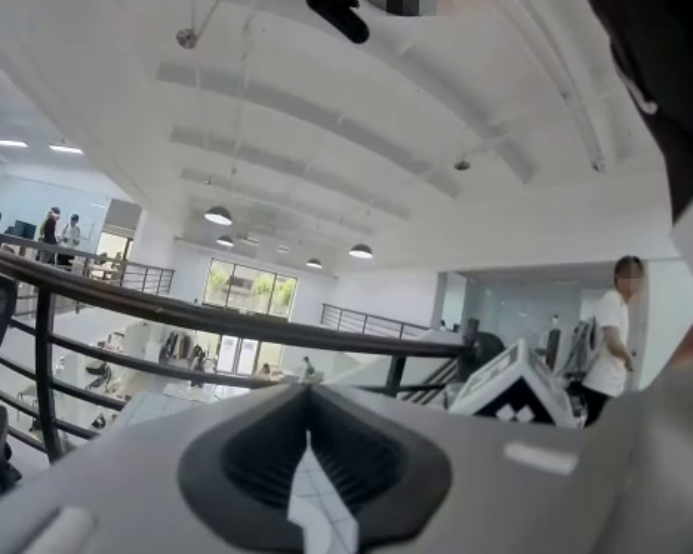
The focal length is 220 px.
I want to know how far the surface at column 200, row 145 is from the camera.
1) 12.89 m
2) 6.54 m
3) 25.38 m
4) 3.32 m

4

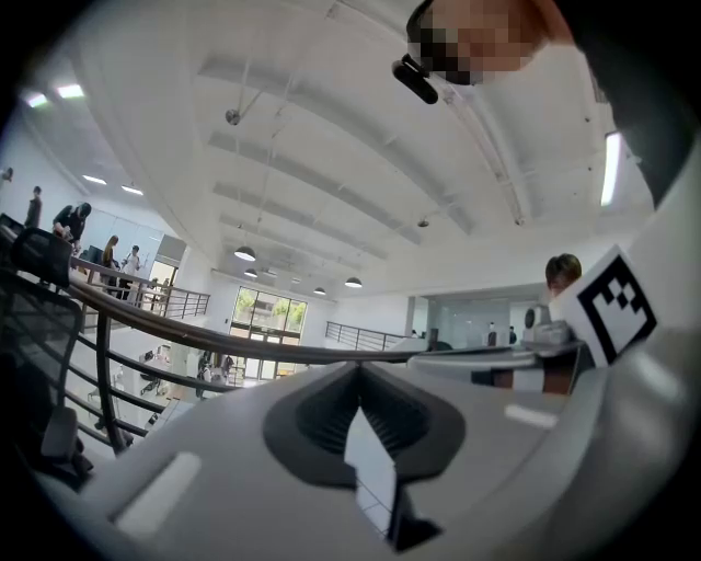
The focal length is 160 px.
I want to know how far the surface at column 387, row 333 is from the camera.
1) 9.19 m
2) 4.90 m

2

